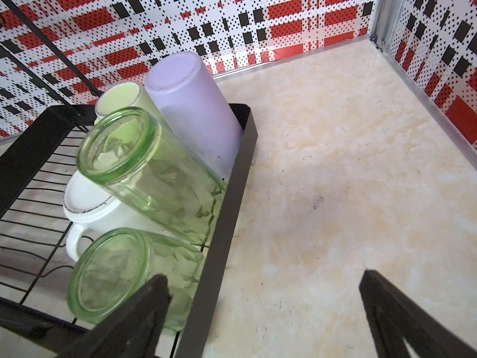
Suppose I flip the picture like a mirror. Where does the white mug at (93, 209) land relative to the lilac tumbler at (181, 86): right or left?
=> right
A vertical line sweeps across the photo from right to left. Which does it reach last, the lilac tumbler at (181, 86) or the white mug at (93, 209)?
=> the white mug
